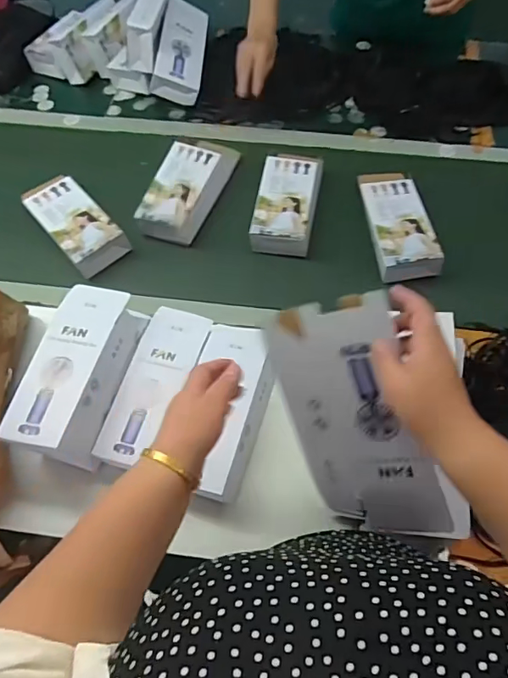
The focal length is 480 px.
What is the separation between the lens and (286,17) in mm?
2102

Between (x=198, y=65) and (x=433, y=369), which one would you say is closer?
(x=433, y=369)

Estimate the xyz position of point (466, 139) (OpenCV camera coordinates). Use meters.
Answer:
(0.432, -0.406, 0.958)

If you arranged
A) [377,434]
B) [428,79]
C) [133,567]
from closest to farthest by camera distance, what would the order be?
[133,567]
[377,434]
[428,79]

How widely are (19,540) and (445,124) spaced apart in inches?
42.08

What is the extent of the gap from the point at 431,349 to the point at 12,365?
2.008ft

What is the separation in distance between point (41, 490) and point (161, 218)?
0.469 metres

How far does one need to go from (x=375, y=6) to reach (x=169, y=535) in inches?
45.31

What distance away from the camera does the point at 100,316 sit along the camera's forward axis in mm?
707

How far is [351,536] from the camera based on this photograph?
46.4 centimetres

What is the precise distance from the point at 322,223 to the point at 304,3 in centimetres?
167.6

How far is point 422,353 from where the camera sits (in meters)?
0.417

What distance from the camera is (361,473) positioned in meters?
0.539

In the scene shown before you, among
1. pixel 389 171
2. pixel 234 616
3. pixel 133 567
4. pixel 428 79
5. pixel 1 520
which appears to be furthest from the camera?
pixel 428 79

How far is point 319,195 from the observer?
0.922 m

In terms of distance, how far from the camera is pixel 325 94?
1014mm

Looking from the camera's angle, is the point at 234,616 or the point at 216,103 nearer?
the point at 234,616

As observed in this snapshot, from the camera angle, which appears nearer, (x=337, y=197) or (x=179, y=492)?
(x=179, y=492)

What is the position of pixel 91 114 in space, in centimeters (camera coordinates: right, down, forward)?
(-34.4, -47.4, 101.9)

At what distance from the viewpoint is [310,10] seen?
80.88 inches

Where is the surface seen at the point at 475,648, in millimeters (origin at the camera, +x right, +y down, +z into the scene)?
(116, 161, 251)

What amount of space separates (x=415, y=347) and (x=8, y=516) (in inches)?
23.70

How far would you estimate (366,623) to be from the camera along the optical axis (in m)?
0.273
